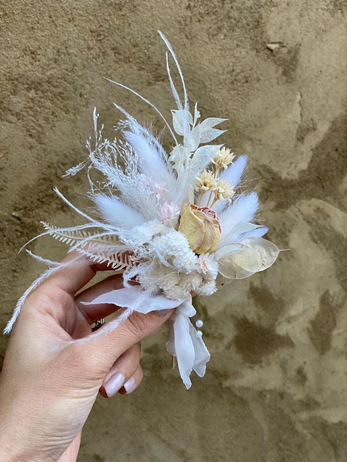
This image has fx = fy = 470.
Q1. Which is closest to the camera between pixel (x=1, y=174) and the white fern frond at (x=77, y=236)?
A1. white fern frond at (x=77, y=236)

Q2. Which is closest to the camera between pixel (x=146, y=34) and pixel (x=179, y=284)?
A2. pixel (x=179, y=284)

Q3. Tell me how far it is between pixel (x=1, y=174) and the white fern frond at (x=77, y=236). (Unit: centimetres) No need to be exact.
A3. 17

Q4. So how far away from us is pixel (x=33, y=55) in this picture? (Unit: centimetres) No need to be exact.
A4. 41

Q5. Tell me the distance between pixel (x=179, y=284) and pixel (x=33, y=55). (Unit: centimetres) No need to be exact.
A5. 26

